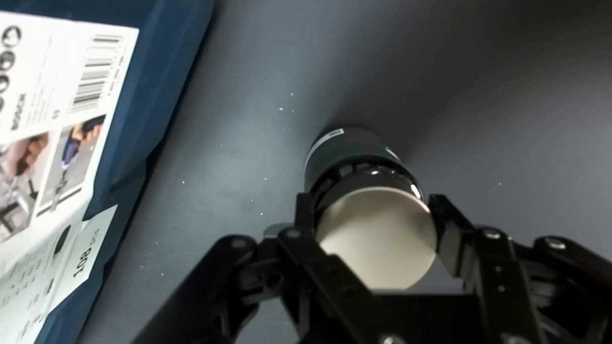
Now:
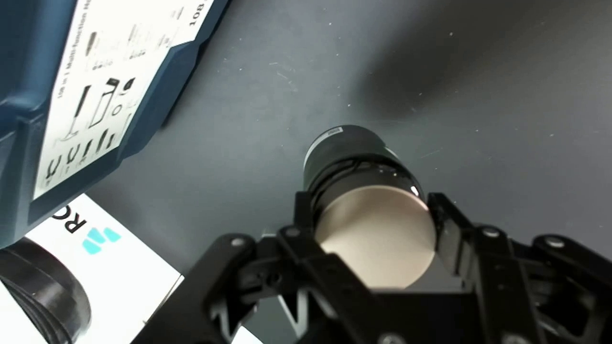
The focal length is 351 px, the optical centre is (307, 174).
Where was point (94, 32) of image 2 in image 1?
out of view
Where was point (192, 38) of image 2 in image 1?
[84, 277]
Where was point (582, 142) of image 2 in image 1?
hidden
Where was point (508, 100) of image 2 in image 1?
hidden
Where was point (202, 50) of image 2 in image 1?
[110, 262]
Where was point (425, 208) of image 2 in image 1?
on the gripper
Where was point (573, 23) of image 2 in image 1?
[531, 181]
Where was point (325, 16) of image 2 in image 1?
[253, 208]
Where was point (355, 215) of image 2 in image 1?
moved
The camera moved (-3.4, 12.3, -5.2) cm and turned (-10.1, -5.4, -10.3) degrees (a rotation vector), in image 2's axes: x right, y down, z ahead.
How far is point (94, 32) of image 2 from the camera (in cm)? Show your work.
In image 1: out of view, so can't triangulate
Estimated depth ≈ 18.8 cm
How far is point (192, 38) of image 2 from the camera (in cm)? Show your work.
In image 1: (84, 277)
Lens distortion: small
Corrected for the turn = (84, 277) rotated by (10.1, 5.4, 10.3) degrees = (124, 174)
Parallax in y = 174 − 38 = 136 px
Pixels from centre = 174 − 174 = 0 px
Depth = (focal length × move down − pixels from centre × move ahead) / parallax = (351 × 12.3 − 0 × (-5.2)) / 136 = (4317.3 − 0) / 136 = 4317.3 / 136 = 31.7 cm
